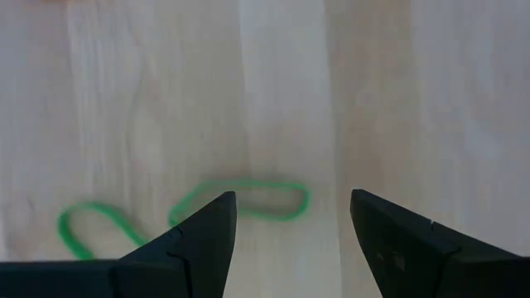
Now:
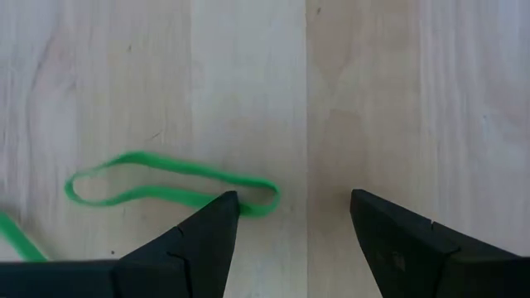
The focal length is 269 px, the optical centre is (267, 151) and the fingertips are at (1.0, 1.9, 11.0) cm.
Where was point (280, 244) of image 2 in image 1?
[311, 245]
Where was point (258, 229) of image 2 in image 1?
[291, 231]
